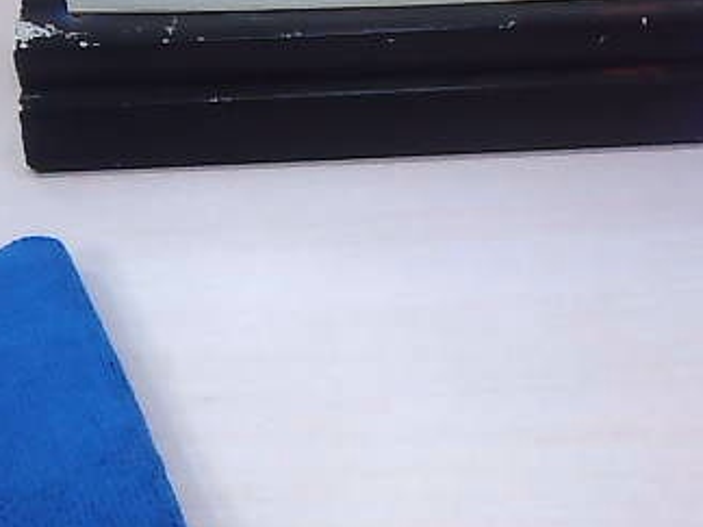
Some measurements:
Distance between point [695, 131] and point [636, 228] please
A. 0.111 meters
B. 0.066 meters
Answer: B
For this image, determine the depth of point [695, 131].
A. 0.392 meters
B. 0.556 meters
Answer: A
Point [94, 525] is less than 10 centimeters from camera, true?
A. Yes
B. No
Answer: B
